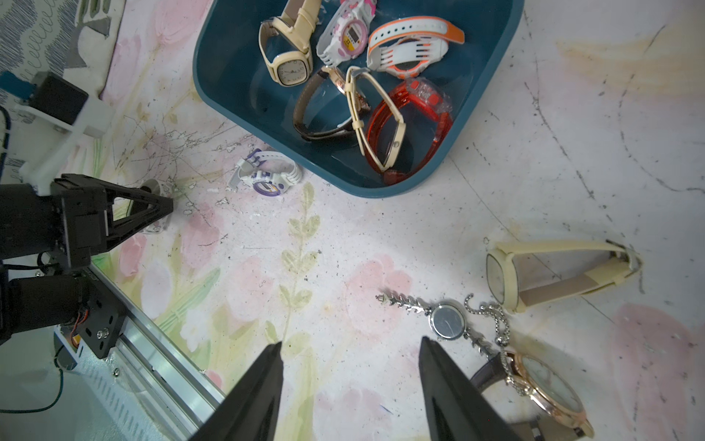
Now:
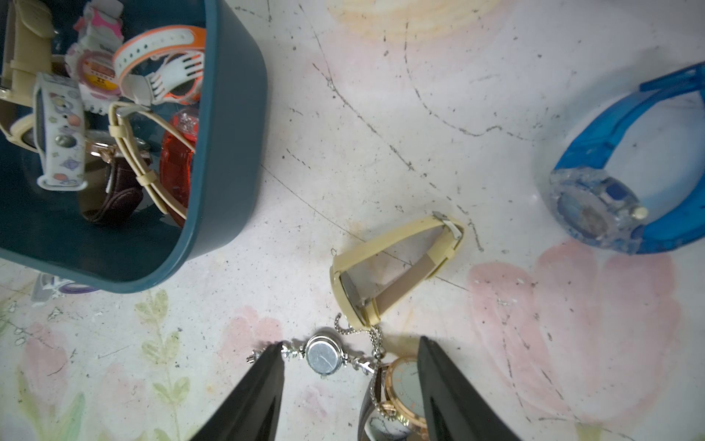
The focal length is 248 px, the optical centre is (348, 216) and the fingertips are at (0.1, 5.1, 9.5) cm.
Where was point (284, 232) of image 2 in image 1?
[444, 208]
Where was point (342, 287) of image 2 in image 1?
[513, 266]
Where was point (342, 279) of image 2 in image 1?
[513, 261]
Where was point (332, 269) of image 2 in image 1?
[497, 251]
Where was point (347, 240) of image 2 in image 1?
[503, 236]
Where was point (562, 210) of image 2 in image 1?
out of view
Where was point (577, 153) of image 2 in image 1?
out of view
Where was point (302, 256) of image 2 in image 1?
[454, 234]
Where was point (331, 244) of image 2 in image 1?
[485, 233]
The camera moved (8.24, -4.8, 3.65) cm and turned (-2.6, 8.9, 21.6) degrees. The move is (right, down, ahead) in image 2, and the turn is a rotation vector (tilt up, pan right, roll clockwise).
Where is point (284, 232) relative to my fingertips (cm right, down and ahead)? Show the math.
In image 1: (444, 208)
Lens distortion: small
With the camera's turn undone = (444, 208) rotated by (2.6, -8.9, -21.6) degrees = (392, 171)
Disparity in x = 392 - 284 = 108 px
Pixels from centre = 392 - 348 = 44 px
Depth = (focal length · move right - pixels from centre · move ahead) / disparity = (248 · 8.24 - 44 · 3.65) / 108 = (2043.52 - 160.6) / 108 = 1882.92 / 108 = 17.4 cm
Right of the camera = (x - centre x) · depth / focal length = (284 - 348) · 17.4 / 248 = -4.5 cm
Down from the camera = (y - centre y) · depth / focal length = (232 - 216) · 17.4 / 248 = 1.1 cm
From the fingertips = (right, down, depth) - fingertips = (-4.5, 1.1, 17.4) - (0.1, 5.1, 9.5) = (-4.6, -4.0, 7.9) cm
Between the fingers? no
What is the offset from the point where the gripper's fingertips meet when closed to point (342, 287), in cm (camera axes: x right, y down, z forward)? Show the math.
In image 1: (513, 266)
Lens distortion: small
With the camera's turn undone = (513, 266) rotated by (2.6, -8.9, -21.6) degrees = (467, 199)
Disparity in x = 467 - 342 = 125 px
Pixels from centre = 467 - 348 = 119 px
Depth = (focal length · move right - pixels from centre · move ahead) / disparity = (248 · 8.24 - 119 · 3.65) / 125 = (2043.52 - 434.35) / 125 = 1609.17 / 125 = 12.9 cm
Right of the camera ≈ -0.3 cm
Down from the camera ≈ 3.4 cm
From the fingertips = (right, down, depth) - fingertips = (-0.3, 3.4, 12.9) - (0.1, 5.1, 9.5) = (-0.4, -1.7, 3.4) cm
Between the fingers? no
